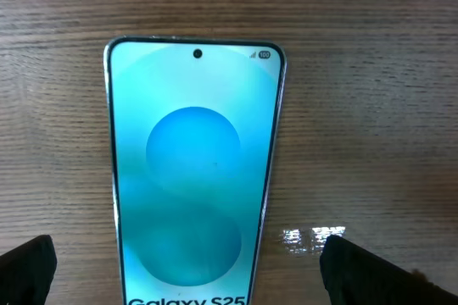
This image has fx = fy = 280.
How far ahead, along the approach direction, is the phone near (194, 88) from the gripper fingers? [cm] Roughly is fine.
Looks like 5 cm.
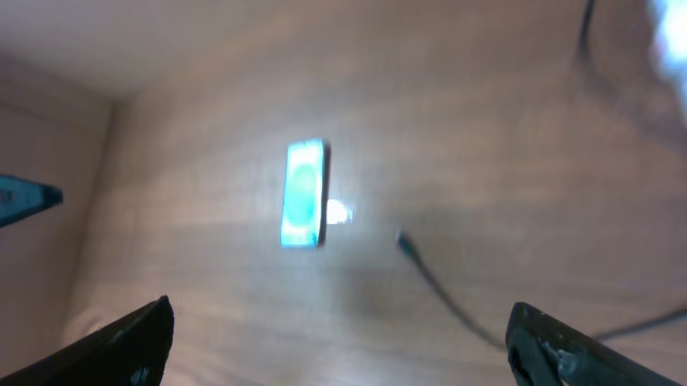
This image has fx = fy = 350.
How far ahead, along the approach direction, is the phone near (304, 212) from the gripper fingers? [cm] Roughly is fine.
Looks like 35 cm.
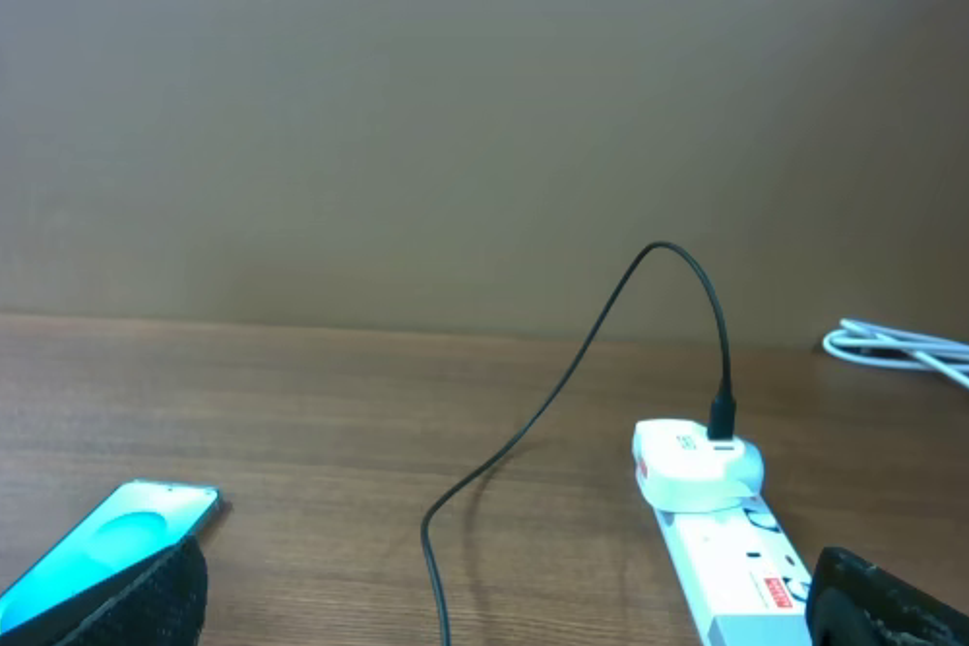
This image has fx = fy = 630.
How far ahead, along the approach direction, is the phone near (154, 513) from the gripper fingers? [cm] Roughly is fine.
Looks like 22 cm.
